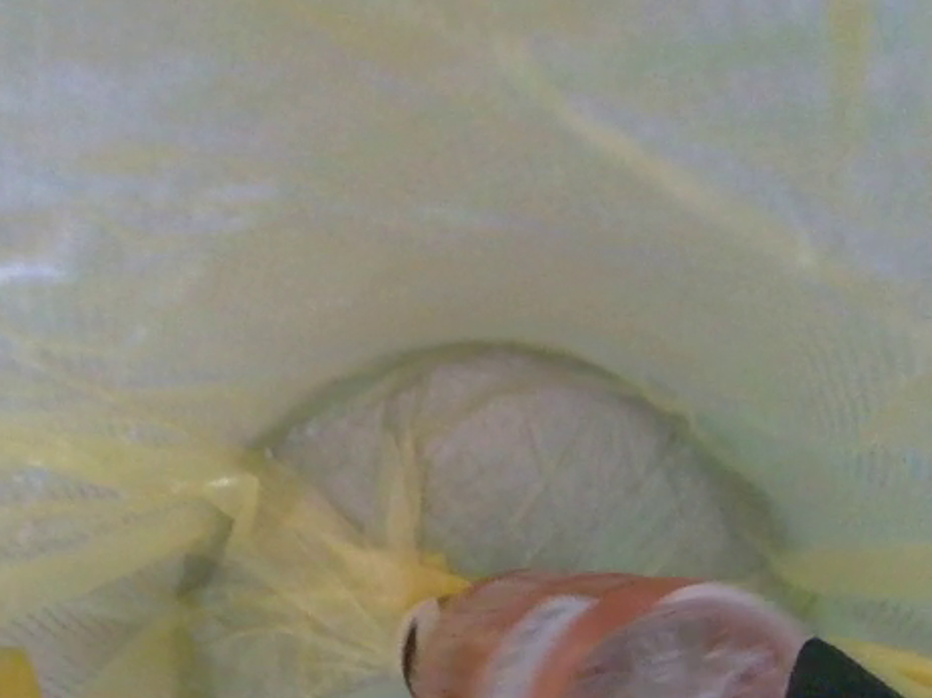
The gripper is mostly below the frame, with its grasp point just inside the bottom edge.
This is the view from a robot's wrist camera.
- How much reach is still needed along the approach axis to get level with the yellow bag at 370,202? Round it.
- 5 cm from the fingertips.
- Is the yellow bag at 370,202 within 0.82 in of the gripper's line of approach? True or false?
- false
